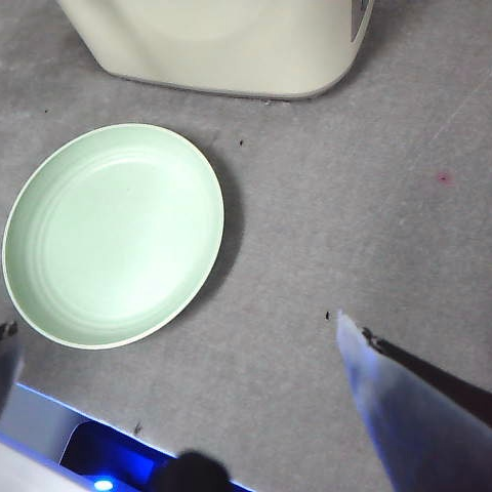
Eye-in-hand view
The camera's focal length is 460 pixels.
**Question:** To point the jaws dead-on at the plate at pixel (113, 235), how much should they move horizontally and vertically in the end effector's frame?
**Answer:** 0.061 meters left / 0.064 meters down

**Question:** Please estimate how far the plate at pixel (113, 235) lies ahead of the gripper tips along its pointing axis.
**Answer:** 0.259 meters

